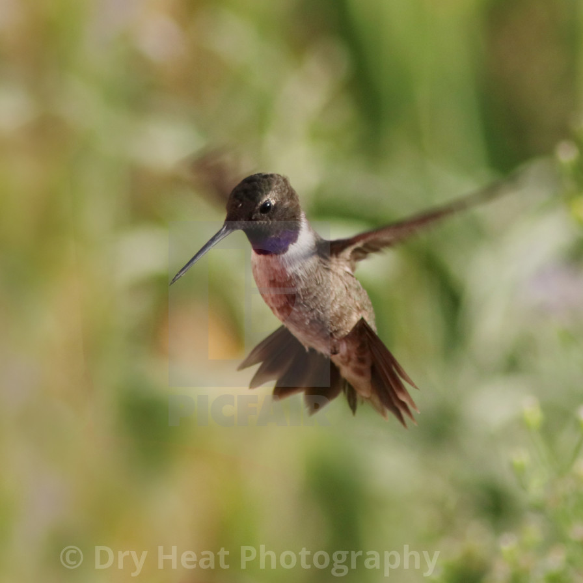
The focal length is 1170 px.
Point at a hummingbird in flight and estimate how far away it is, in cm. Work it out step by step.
Position in the image: (321, 298)
Endpoints: (266, 174), (403, 424)
Span in pixels = √((403 − 266)² + (424 − 174)²) = 285 px
Real span ≈ 7.6 cm
Distance = focal length × real span / span in pixels = 1170 × 7.6 / 285 = 31.2 cm
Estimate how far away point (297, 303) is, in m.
0.30
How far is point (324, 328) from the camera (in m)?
0.31
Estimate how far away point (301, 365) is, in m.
0.35
